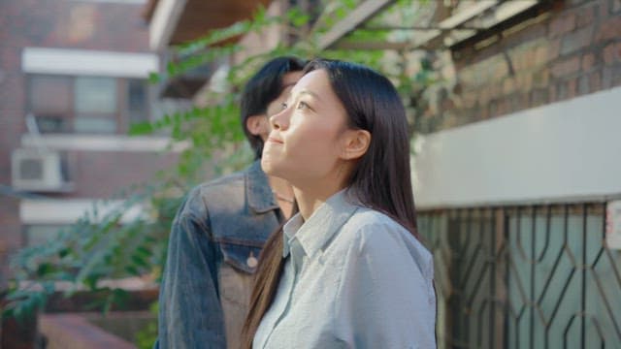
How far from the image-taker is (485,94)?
4.75 m

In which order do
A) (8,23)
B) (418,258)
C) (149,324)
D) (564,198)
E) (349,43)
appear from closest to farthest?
(418,258)
(564,198)
(349,43)
(149,324)
(8,23)

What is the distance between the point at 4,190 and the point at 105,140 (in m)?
13.6

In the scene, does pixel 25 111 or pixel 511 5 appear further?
pixel 25 111

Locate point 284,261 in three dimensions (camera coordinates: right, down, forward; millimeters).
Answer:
(-51, 172, 1892)

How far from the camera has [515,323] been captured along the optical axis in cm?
446

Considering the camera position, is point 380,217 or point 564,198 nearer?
point 380,217

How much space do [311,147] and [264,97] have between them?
1.10 m

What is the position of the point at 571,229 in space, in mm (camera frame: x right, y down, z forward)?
(1077, 226, 3934)

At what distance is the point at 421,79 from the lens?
5.38 metres

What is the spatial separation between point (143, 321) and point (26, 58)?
14.6 meters

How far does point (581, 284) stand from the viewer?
150 inches

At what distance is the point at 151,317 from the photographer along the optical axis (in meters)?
6.87

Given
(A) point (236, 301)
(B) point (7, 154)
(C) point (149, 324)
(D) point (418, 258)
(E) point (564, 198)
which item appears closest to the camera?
(D) point (418, 258)

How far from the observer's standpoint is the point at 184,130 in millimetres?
6191

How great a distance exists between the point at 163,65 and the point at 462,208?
390 inches

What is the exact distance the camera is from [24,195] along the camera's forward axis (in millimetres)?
6320

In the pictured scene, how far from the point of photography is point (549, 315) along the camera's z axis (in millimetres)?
4105

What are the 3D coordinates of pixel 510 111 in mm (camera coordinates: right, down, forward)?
(932, -291, 4441)

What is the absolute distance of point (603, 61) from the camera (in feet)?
11.9

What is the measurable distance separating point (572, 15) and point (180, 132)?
2912 mm

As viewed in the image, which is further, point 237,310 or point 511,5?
point 511,5

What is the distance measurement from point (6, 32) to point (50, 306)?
2.59 m
